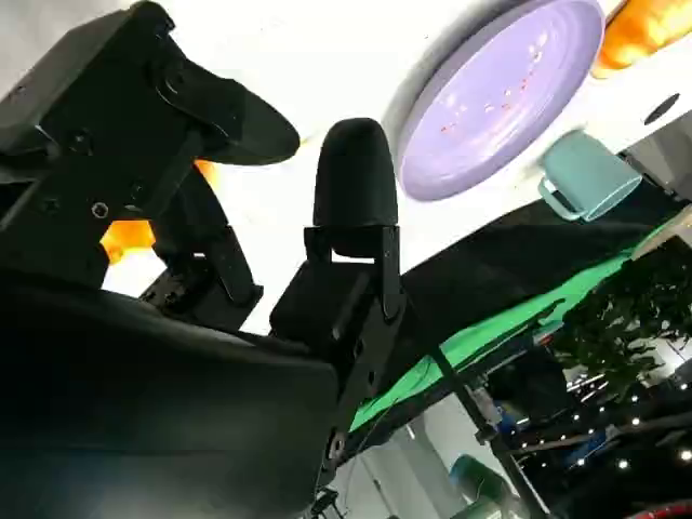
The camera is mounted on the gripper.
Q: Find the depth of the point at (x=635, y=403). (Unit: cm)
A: roughly 503.3 cm
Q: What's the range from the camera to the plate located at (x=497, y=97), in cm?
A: roughly 36.4 cm
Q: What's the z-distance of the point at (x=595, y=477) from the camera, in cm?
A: roughly 522.9 cm
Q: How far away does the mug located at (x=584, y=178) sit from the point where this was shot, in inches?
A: roughly 19.8 in
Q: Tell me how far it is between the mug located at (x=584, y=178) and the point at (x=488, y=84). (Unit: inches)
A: roughly 9.4 in
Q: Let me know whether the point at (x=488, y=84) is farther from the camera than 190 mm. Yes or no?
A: yes
